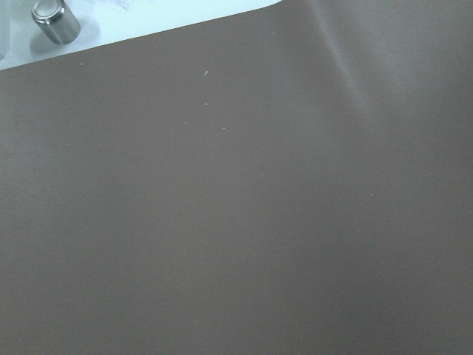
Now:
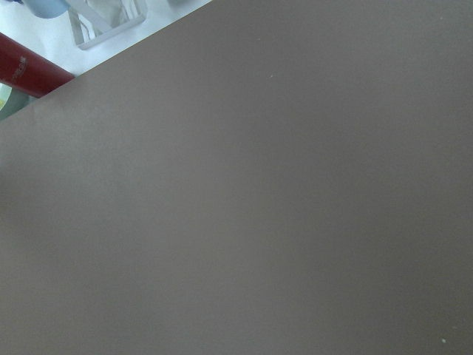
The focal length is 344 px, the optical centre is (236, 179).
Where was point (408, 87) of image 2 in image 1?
[207, 172]
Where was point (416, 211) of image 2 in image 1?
[185, 290]
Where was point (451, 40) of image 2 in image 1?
[253, 138]
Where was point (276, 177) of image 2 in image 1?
[70, 233]
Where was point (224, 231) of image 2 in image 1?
[2, 279]
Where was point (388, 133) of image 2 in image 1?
[180, 210]
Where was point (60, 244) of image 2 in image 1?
out of view
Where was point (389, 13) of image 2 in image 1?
[209, 102]
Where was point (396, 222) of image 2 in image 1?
[165, 298]
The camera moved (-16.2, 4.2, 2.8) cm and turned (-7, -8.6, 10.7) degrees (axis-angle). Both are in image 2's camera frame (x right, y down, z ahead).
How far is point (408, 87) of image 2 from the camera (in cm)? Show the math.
Same point in image 1: (207, 172)
Lens distortion: small
With the camera's turn undone = (207, 172) rotated by (7, 8.6, -10.7) degrees = (254, 131)
Disparity in x = 254 - 408 = -154 px
Pixels from centre = 254 - 236 = 18 px
Depth = (focal length * move right - pixels from centre * move ahead) / disparity = (344 * (-16.2) - 18 * 2.8) / (-154) = (-5572.8 - 50.4) / (-154) = -5623.2 / (-154) = 36.5 cm
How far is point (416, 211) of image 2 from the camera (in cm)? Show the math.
Same point in image 1: (185, 290)
Lens distortion: small
With the camera's turn undone = (185, 290) rotated by (7, 8.6, -10.7) degrees = (254, 247)
Disparity in x = 254 - 416 = -162 px
Pixels from centre = 254 - 236 = 18 px
Depth = (focal length * move right - pixels from centre * move ahead) / disparity = (344 * (-16.2) - 18 * 2.8) / (-162) = (-5572.8 - 50.4) / (-162) = -5623.2 / (-162) = 34.7 cm
